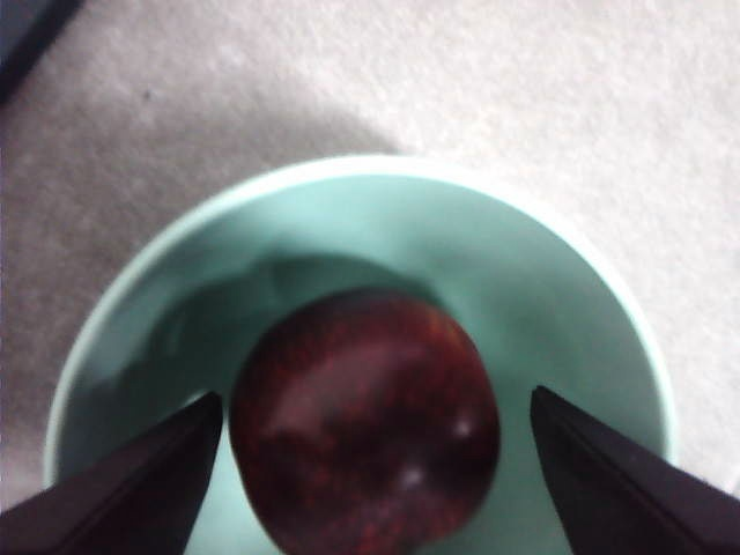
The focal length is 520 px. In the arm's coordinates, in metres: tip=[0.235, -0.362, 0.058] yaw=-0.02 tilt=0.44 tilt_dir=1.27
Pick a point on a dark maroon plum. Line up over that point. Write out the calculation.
Dark maroon plum: pixel (364, 423)
Where the gripper would land: (382, 404)
Error right in the picture ≈ -0.007 m
Error up in the picture ≈ 0.001 m
Picture right, in the arm's axes = (cos(yaw), sin(yaw)) = (cos(-0.02), sin(-0.02)) = (1.000, -0.020)
Picture up, in the arm's axes = (-sin(yaw), cos(yaw)) = (0.020, 1.000)
Move = error right × picture right + error up × picture up = -0.007 × (1.000, -0.020) + 0.001 × (0.020, 1.000) = (-0.007, 0.001) m
New position = tip + move = (0.235, -0.362) + (-0.007, 0.001) = (0.228, -0.361) m
Length of the move = √((-0.007)² + 0.001²) = 0.007 m
Already lined up (within 0.02 m)? 0.007 < 0.02, so yes
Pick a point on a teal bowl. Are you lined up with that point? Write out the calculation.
Teal bowl: pixel (382, 220)
Where the gripper would land: (382, 404)
Error right in the picture ≈ -0.001 m
Error up in the picture ≈ 0.044 m
Picture right, in the arm's axes = (cos(yaw), sin(yaw)) = (cos(-0.02), sin(-0.02)) = (1.000, -0.020)
Picture up, in the arm's axes = (-sin(yaw), cos(yaw)) = (0.020, 1.000)
Move = error right × picture right + error up × picture up = -0.001 × (1.000, -0.020) + 0.044 × (0.020, 1.000) = (0.000, 0.044) m
New position = tip + move = (0.235, -0.362) + (0.000, 0.044) = (0.235, -0.318) m
Length of the move = √(0.000² + 0.044²) = 0.044 m
Lined up (within 0.02 m)? 0.044 ≥ 0.02, so no
